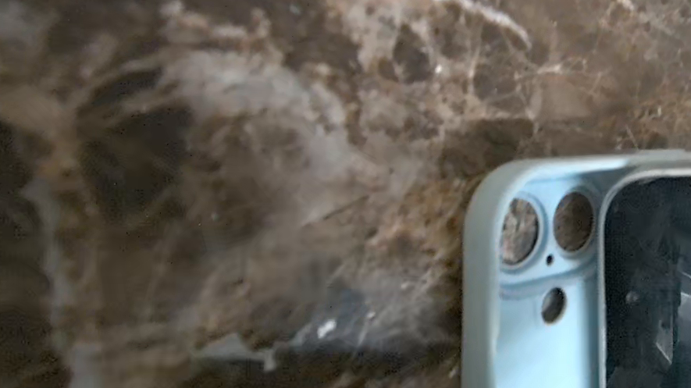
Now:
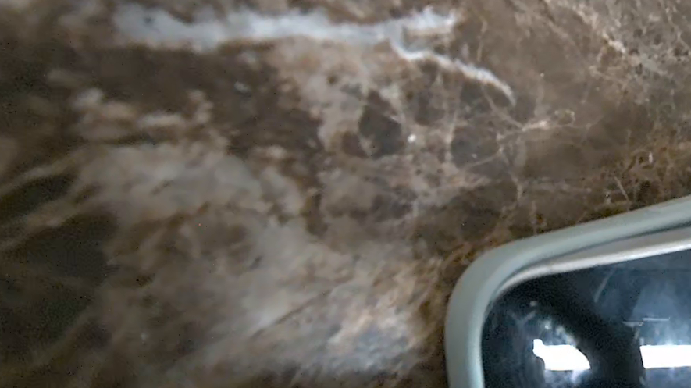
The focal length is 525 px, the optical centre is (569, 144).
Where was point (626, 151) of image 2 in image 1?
[636, 101]
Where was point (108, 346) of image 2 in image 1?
[185, 220]
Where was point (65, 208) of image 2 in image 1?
[154, 98]
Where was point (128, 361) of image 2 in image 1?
[201, 234]
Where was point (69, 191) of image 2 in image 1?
[157, 84]
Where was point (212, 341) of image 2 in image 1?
[269, 228]
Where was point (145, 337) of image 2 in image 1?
[215, 217]
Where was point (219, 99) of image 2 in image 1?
[275, 18]
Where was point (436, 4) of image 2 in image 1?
out of view
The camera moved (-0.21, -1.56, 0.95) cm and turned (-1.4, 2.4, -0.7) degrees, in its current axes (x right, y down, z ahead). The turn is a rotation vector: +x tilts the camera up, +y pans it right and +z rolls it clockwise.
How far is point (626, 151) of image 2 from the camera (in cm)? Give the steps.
Same point in image 1: (636, 101)
Lens distortion: small
Corrected for the turn = (636, 101) rotated by (1.4, -2.4, 0.7) degrees = (614, 89)
Disparity in y = 89 − 151 = -62 px
Pixels from centre = 89 − 144 = -55 px
Depth = (focal length × move down − pixels from centre × move ahead) ÷ disparity = (525 × (-1.56) − (-55) × 0.95) ÷ (-62) = (-819 − (-52.25)) ÷ (-62) = -766.75 ÷ (-62) = 12.4 cm
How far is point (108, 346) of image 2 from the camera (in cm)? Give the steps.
Same point in image 1: (185, 220)
Lens distortion: small, but non-square pixels can throw off triangulation
Depth by eye ≈ 6.5 cm
